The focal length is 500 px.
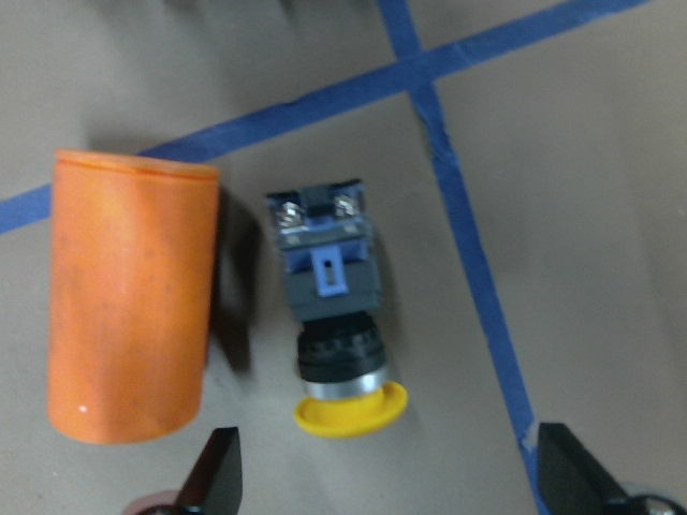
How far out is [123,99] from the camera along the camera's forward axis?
0.17 metres

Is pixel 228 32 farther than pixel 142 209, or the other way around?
pixel 228 32

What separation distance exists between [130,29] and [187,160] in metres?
0.04

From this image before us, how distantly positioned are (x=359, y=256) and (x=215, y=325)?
6.6 centimetres

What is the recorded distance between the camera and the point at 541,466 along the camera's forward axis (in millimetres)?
143

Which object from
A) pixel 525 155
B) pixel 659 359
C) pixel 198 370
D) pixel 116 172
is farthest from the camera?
pixel 659 359

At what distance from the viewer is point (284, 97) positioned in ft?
0.57

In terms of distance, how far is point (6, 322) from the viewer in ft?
0.58

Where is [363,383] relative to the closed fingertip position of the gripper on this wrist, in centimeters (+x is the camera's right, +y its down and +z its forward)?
(-0.7, -1.7, 0.1)

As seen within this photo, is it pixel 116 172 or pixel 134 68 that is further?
pixel 134 68

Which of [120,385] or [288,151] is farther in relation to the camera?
[288,151]

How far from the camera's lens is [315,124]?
17.7 cm

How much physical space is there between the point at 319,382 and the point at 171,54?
0.393 feet

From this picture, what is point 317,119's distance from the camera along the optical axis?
0.581 feet

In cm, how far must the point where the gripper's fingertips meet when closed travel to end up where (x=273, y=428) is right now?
5.5

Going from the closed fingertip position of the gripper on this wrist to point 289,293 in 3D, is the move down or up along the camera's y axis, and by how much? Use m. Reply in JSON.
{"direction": "up", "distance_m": 0.047}

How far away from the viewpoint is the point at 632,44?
0.19 metres

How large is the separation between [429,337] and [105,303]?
0.387 feet

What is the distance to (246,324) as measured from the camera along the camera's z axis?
7.41 inches

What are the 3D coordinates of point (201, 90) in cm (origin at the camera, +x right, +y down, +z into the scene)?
(-5.0, -5.8, 17.0)

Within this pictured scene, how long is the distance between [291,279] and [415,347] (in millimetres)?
69

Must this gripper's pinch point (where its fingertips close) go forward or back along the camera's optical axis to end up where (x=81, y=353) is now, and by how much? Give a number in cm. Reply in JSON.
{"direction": "back", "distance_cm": 1.8}

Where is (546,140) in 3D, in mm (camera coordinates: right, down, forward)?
(76, -46, 190)

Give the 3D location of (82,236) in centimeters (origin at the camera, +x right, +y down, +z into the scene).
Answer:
(-7.2, -0.6, 13.6)

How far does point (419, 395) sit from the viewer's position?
20.2cm

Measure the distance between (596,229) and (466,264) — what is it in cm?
5.5

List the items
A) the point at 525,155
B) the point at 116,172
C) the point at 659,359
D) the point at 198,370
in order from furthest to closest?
the point at 659,359 > the point at 525,155 > the point at 198,370 > the point at 116,172
